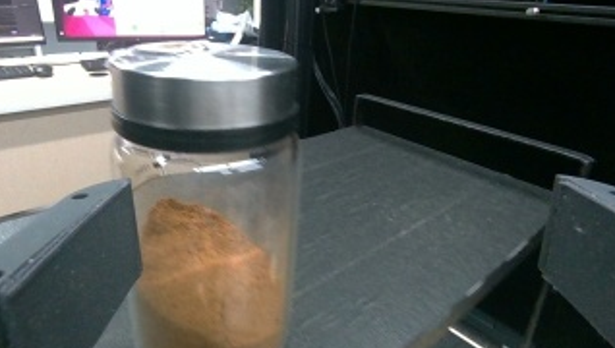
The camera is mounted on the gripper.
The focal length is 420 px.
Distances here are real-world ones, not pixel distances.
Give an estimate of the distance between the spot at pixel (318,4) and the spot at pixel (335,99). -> 333 millimetres
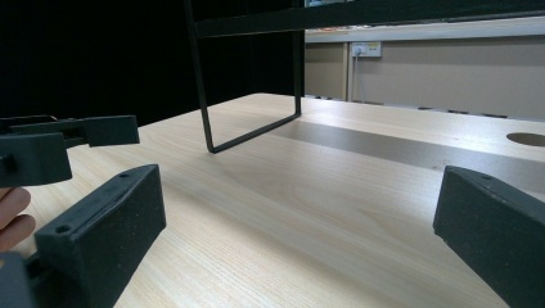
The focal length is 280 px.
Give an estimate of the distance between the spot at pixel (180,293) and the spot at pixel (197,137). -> 309 millimetres
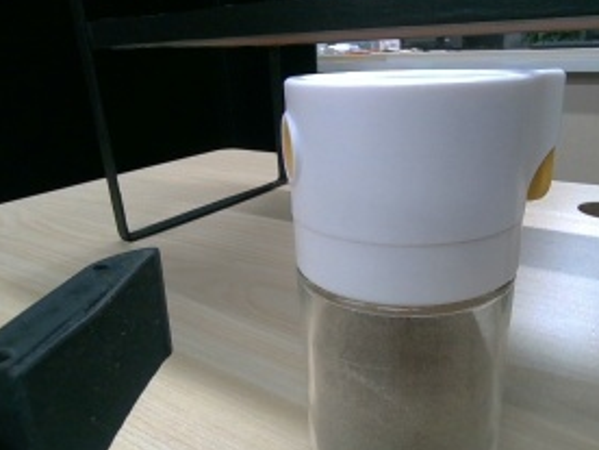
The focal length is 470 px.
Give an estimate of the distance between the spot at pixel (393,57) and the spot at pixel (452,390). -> 1732 millimetres
